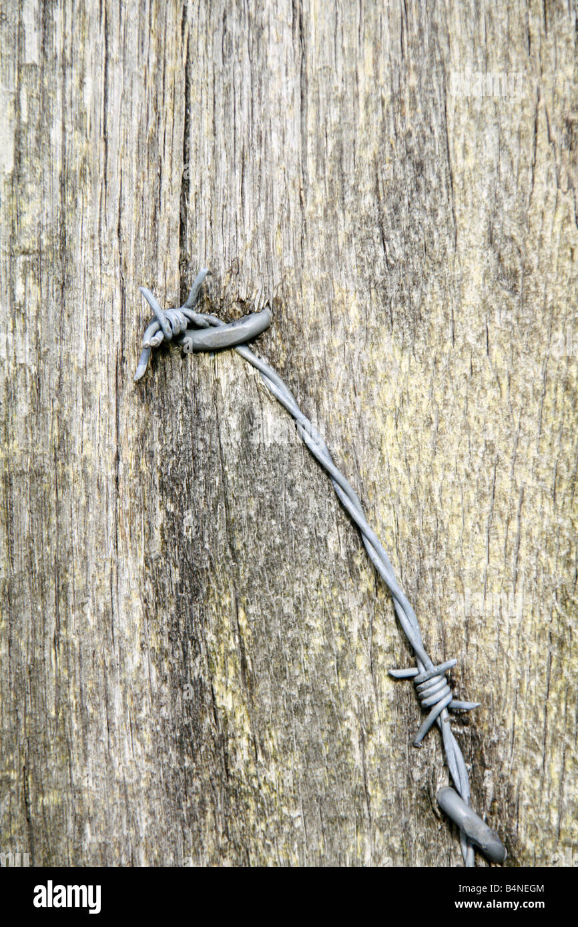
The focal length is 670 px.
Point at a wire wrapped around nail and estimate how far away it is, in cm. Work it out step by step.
Location: (376, 553)
Endpoints: (195, 285), (501, 859)
Size in pixels = √((501 − 195)² + (859 − 285)²) = 650 px
True size ≈ 13.8 cm
Depth = focal length × true size / size in pixels = 670 × 13.8 / 650 = 14.2 cm
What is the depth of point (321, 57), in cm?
14.6
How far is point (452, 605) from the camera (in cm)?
14.3
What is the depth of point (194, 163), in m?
0.148
